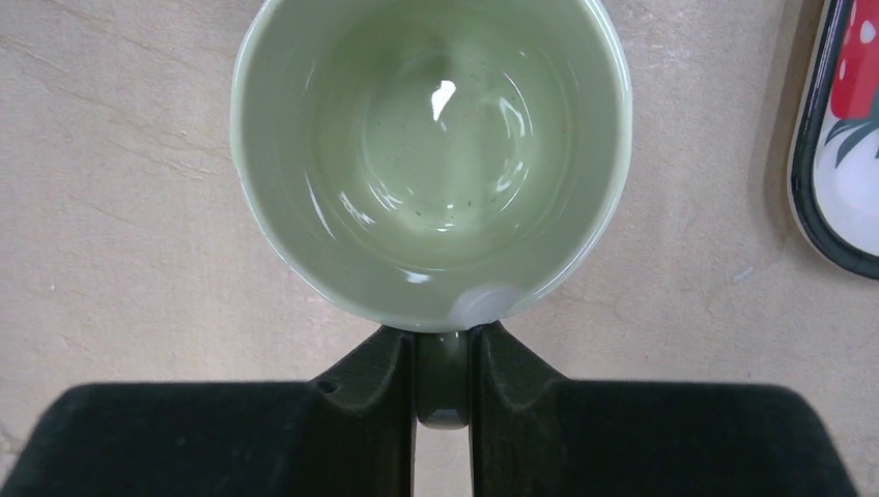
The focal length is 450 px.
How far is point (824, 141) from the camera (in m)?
0.162
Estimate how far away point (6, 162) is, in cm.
20.3
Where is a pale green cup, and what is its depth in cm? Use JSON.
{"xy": [431, 114], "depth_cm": 17.2}
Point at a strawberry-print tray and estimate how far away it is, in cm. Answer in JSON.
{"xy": [834, 152], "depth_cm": 16.7}
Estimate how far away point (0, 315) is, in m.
0.223
